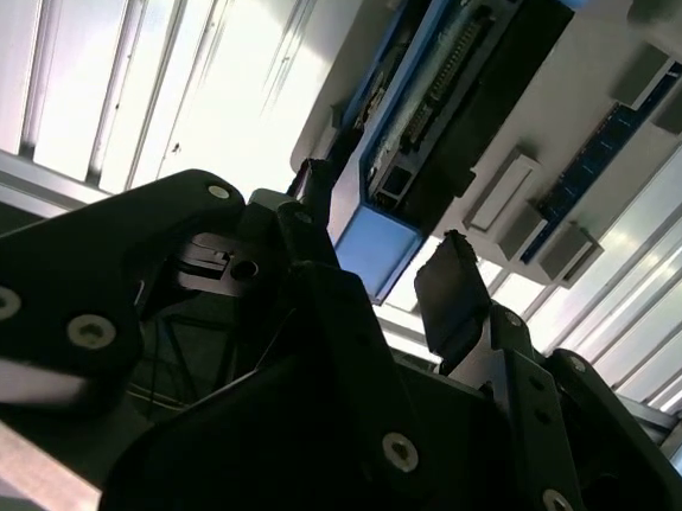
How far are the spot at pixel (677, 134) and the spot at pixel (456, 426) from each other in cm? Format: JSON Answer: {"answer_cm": 26.0}
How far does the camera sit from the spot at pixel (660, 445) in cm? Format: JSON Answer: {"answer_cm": 43.5}
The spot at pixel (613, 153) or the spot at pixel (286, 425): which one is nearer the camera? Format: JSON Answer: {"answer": "spot at pixel (286, 425)"}
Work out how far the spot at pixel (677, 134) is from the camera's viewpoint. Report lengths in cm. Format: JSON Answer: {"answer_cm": 25.6}
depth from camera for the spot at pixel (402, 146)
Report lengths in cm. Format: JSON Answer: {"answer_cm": 13.0}
